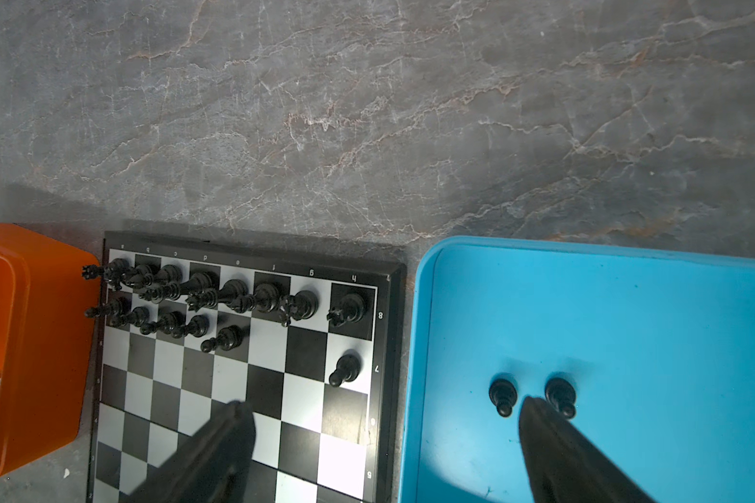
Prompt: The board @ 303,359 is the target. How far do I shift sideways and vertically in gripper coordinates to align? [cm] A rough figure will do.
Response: To center the board @ 303,359 on the tool axis, the gripper moves 5 cm to the left and 8 cm down.

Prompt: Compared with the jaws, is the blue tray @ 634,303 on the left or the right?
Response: Pretty sure it's right.

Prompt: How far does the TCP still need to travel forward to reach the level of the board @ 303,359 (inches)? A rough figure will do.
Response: 4 in ahead.

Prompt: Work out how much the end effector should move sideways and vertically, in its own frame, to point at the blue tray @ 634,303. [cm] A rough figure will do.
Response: In the end effector's frame, pointing the fingers straight at the blue tray @ 634,303 calls for a shift of 13 cm to the right and 2 cm down.

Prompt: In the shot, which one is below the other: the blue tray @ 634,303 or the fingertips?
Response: In the shot, the fingertips are below the blue tray @ 634,303.

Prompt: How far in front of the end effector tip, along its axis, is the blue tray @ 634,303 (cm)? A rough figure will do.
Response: Roughly 7 cm.

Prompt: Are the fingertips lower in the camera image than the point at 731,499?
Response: No.

